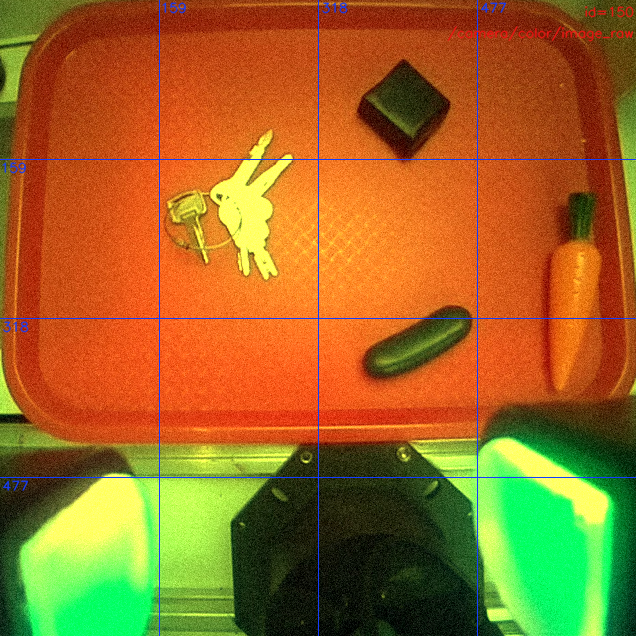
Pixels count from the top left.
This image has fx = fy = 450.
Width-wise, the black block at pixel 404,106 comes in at 5 cm.
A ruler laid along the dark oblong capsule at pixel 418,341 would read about 8 cm.
